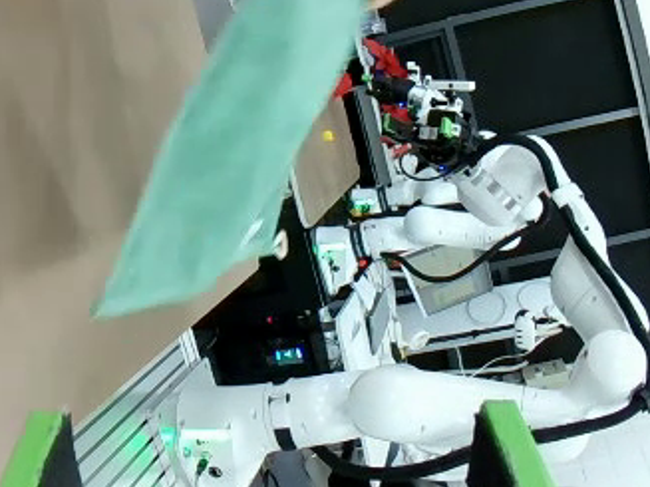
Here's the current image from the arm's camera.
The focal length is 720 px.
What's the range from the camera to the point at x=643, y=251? Roughly 375.1 cm.
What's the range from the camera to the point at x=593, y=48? Roughly 350.3 cm.
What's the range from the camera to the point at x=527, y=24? Roughly 352.8 cm.
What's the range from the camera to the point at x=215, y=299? Roughly 102.9 cm.
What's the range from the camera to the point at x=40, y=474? Roughly 11.2 cm.
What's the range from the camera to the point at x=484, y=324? Roughly 382.2 cm.
